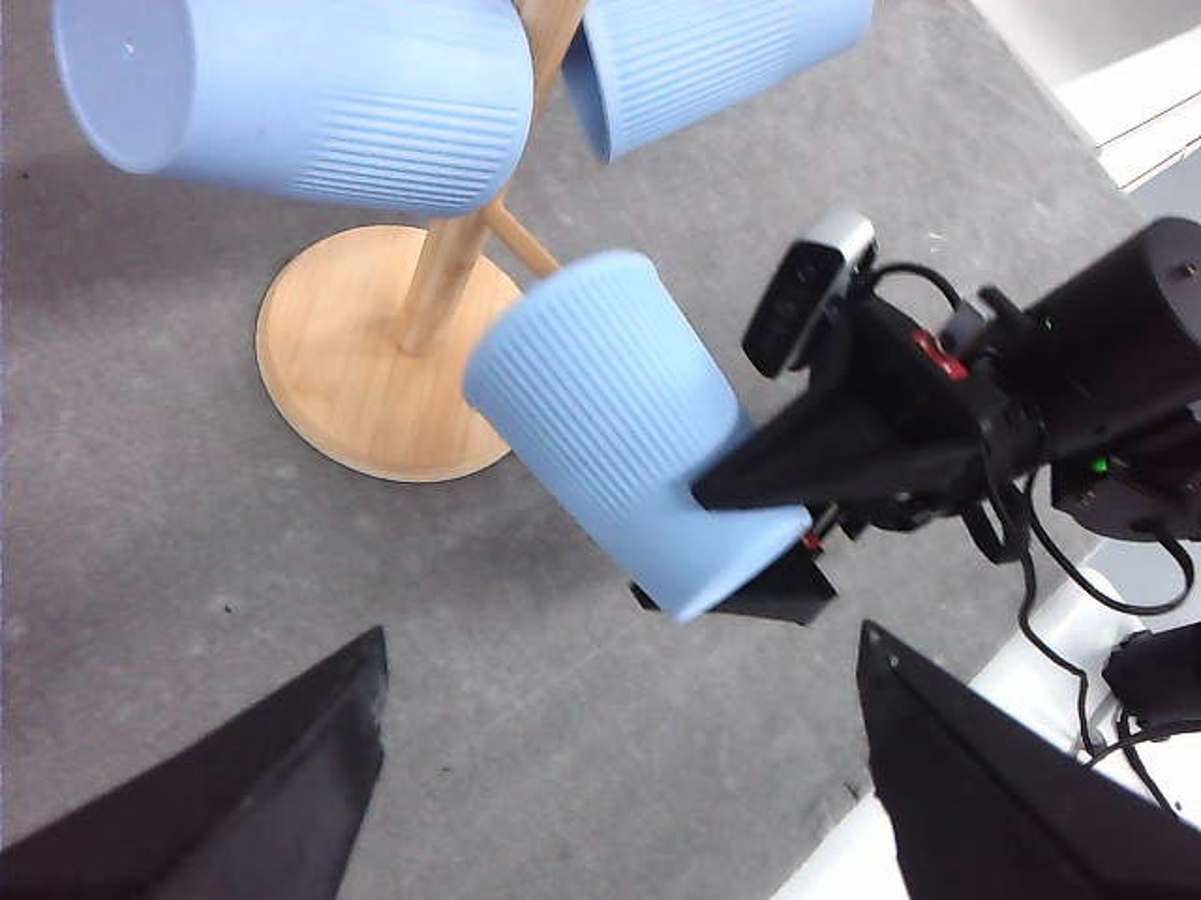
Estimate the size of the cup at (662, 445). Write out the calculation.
True size ≈ 11.0 cm
Opposite edges: (527, 295), (769, 565)
Apparent size = √((769 - 527)² + (565 - 295)²) = 363 px
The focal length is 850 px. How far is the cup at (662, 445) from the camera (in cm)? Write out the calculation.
Distance = focal length × true size / apparent size = 850 × 11.0 / 363 = 25.8 cm
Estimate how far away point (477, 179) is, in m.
0.276
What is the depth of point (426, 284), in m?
0.398
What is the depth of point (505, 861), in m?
0.386
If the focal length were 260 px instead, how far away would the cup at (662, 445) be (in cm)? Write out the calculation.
Distance = focal length × true size / apparent size = 260 × 11.0 / 363 = 7.9 cm
